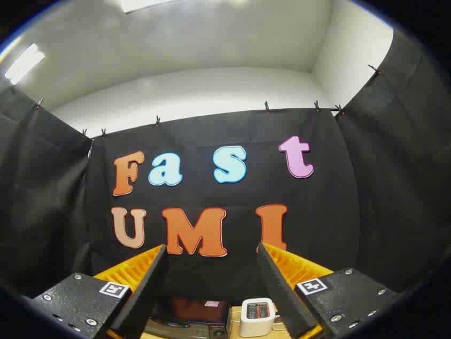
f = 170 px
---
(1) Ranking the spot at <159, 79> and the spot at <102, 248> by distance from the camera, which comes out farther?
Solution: The spot at <159, 79>.
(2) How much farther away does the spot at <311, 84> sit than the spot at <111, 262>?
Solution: About 1175mm.
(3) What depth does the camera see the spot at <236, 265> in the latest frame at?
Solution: I'd say 708mm.
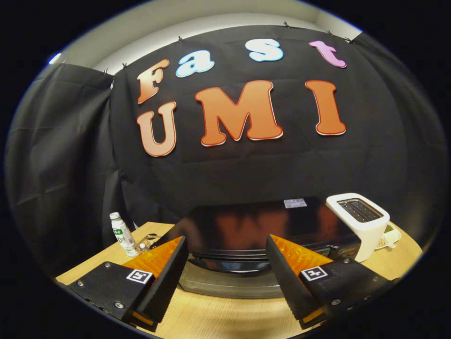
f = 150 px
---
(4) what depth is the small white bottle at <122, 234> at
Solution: Looks like 326mm.
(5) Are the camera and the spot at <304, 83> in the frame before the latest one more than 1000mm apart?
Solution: Yep.
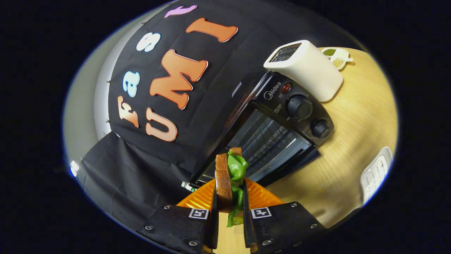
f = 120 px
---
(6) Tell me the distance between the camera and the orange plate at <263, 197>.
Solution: 85mm, roughly.
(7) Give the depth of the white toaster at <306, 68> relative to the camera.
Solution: About 147mm.
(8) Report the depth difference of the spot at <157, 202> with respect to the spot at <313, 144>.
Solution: 442mm behind.
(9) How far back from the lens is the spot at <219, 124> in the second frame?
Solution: I'd say 599mm.
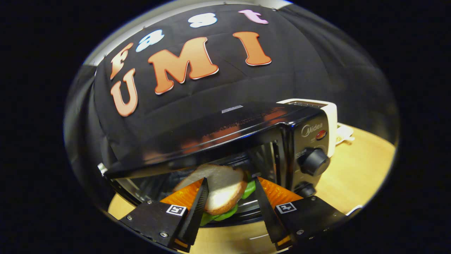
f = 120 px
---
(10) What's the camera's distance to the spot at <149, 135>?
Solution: The spot at <149, 135> sits about 508mm away.
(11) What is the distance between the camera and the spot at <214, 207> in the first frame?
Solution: Looks like 826mm.
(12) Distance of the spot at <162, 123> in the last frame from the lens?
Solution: I'd estimate 496mm.
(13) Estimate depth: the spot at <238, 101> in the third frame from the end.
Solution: I'd say 564mm.
